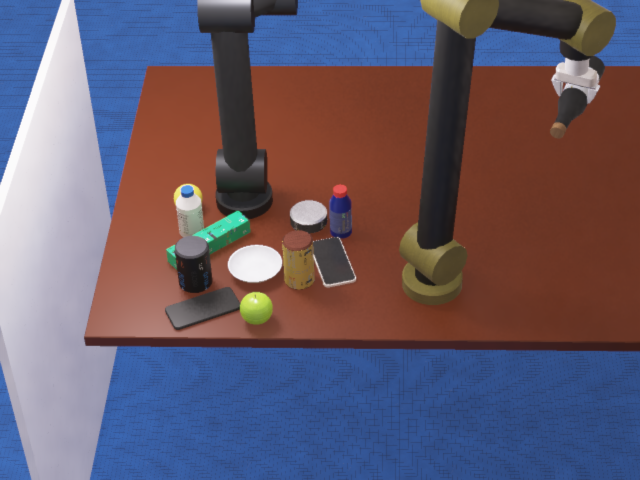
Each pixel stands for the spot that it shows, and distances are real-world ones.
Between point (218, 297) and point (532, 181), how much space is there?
2.681 feet

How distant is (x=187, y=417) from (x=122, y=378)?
25.5 cm

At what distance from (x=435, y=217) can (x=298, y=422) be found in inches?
49.19

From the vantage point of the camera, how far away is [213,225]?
316.8 centimetres

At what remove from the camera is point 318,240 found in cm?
316.5

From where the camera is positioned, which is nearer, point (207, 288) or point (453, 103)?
point (453, 103)

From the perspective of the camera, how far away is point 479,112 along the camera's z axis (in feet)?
11.550

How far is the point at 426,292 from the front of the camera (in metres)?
2.990

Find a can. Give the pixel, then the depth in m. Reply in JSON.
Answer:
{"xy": [193, 264], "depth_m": 2.998}

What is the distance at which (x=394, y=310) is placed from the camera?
3002 mm

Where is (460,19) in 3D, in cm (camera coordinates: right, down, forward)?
(25.6, -40.2, 255.2)

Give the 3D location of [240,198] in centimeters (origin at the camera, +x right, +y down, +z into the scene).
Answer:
(-18.3, -9.6, 322.7)

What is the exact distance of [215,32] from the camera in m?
2.908

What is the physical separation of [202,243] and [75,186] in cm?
74.3

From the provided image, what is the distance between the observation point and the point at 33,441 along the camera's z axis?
322.3 cm

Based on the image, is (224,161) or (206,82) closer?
(224,161)

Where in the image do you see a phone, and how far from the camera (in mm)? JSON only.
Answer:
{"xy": [332, 262], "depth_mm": 3109}

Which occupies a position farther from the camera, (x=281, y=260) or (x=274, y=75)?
(x=274, y=75)

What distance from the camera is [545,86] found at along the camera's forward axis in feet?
11.795
